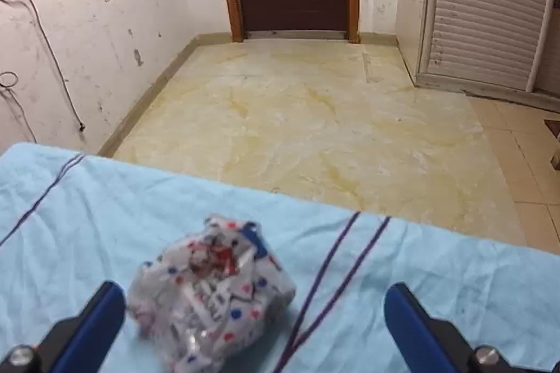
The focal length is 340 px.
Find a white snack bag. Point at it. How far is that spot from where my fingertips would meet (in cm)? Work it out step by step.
Where the fingertips would meet: pixel (256, 291), depth ≈ 12.9 cm
White snack bag: pixel (210, 293), depth ≈ 12.3 cm
Forward = object depth - fingertip depth = 12.3 - 12.9 = -0.6 cm
Right of the fingertips ≈ -1.8 cm
Down from the fingertips ≈ 0.0 cm
Distance = √(forward² + right² + down²) = √((-0.6)² + (-1.8)² + 0.0²) = 1.9 cm
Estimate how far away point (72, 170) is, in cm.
22.9
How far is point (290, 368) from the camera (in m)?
0.125
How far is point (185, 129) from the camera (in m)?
1.579
